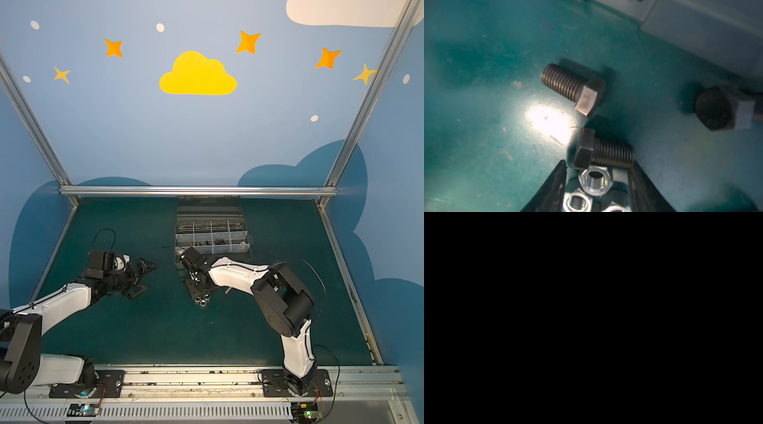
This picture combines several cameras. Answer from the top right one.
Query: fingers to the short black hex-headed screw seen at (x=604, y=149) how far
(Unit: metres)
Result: 0.026 m, roughly.
